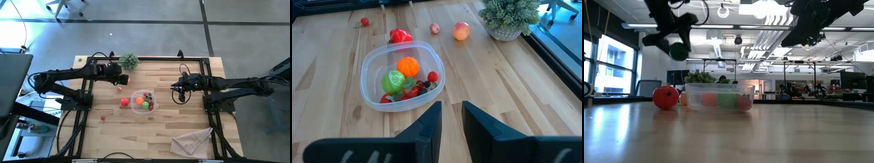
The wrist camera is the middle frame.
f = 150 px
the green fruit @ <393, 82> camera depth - 293 mm
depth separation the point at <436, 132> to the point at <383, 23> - 435 mm
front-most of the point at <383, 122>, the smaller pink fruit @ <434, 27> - The point at <383, 122>
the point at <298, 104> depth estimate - 318 mm
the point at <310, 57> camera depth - 406 mm
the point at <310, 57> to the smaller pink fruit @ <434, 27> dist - 361 mm
